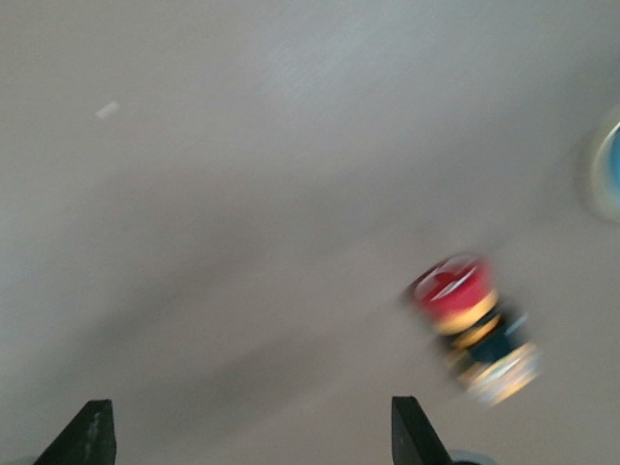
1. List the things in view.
red-topped object with yellow and dark bands, round pale-rimmed blue object, dark gripper fingertips
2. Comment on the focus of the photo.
The photo is blurry, with clear motion blur on the objects.
3. What distance separates the red-topped button at pixel (466, 319) from the camera?
10.0 in
4. What's the 3D distance the red-topped button at pixel (466, 319) to the spot at (67, 177)?
8.9 in
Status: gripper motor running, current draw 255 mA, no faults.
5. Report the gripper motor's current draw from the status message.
255 mA
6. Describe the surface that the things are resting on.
a plain, smooth grey surface
